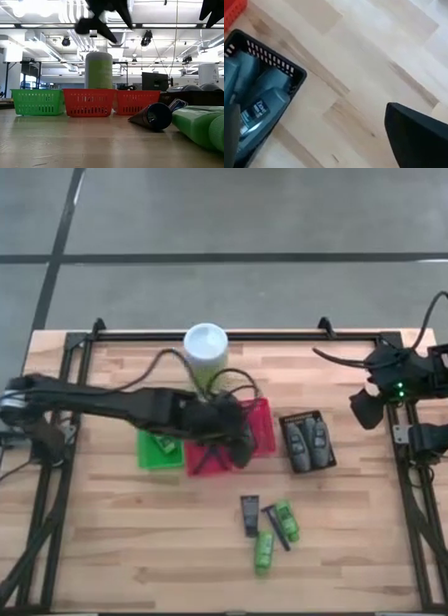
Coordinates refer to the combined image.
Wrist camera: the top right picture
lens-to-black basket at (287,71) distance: 33.9 centimeters
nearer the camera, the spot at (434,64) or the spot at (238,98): the spot at (238,98)
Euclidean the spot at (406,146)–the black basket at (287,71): 25.2 centimeters
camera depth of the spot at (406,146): 10.7 centimeters
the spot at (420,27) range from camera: 40.9 centimeters
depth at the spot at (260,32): 37.9 centimeters
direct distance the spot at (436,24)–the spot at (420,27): 2.4 centimeters
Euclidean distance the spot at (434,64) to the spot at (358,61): 10.8 centimeters
